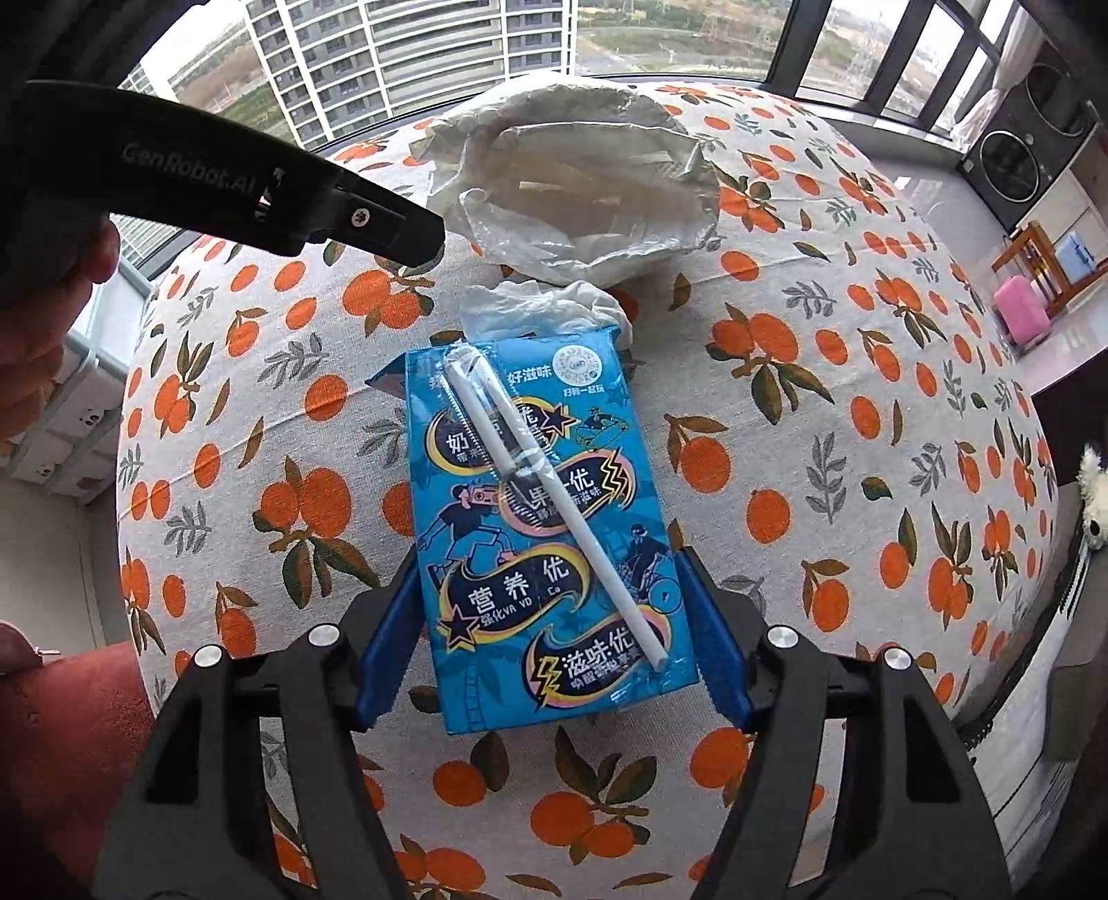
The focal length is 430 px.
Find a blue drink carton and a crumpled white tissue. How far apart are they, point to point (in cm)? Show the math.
Blue drink carton: pixel (548, 547), depth ≈ 10.0 cm
Crumpled white tissue: pixel (548, 305), depth ≈ 13.6 cm
Difference across the image ≈ 7.1 cm
Depth difference = 13.6 - 10.0 = 3.6 cm
Total distance = sqrt(difference across the image^2 + depth difference^2) = sqrt(7.1^2 + 3.6^2) = 8.0 cm
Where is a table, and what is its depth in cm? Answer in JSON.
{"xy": [866, 430], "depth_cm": 16.2}
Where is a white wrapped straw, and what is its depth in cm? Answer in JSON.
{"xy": [591, 546], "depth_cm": 9.9}
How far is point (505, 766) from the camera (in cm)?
12.4
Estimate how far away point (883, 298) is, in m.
0.190
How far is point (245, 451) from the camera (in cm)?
15.5
